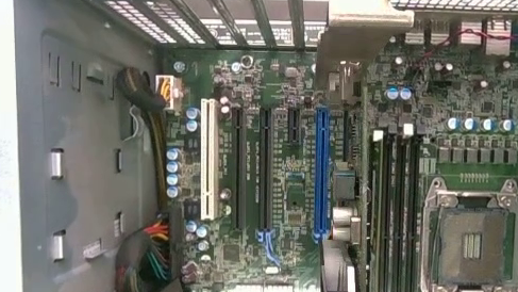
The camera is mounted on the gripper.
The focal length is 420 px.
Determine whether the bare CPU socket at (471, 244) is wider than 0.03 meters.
Yep
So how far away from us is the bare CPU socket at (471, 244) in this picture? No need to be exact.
0.32 meters
